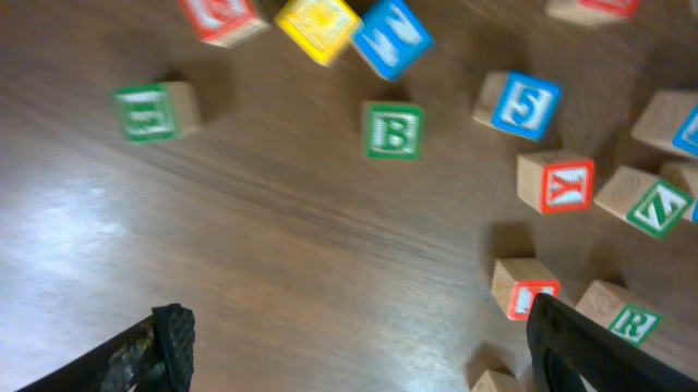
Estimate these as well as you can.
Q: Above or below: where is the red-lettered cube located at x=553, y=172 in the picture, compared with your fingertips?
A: above
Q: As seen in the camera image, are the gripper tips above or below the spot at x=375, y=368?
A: above
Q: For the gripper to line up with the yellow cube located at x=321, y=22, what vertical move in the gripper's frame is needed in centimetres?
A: 7.3 centimeters up
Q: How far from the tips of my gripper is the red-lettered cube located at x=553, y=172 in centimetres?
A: 17.0 centimeters
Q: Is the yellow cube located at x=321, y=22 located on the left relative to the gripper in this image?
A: yes
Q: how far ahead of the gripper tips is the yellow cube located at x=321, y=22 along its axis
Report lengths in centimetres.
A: 13.1 centimeters
